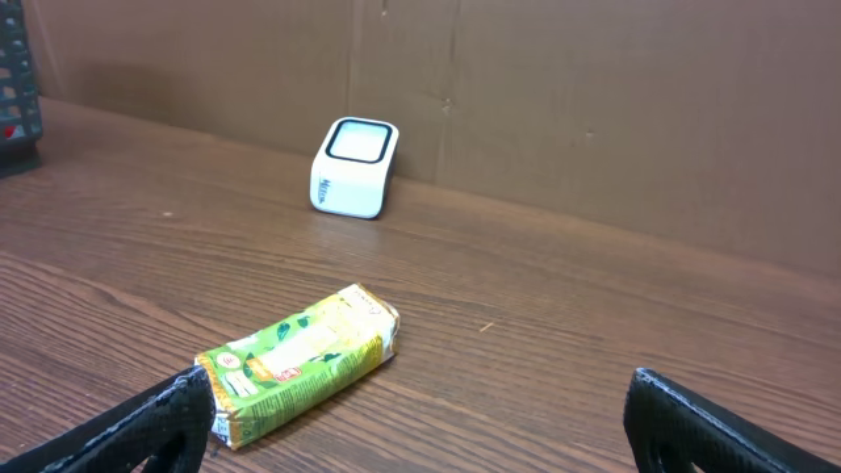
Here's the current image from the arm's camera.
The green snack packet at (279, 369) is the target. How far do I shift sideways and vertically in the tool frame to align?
left by 3.4in, then down by 4.6in
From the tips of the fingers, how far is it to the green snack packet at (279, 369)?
7.8in
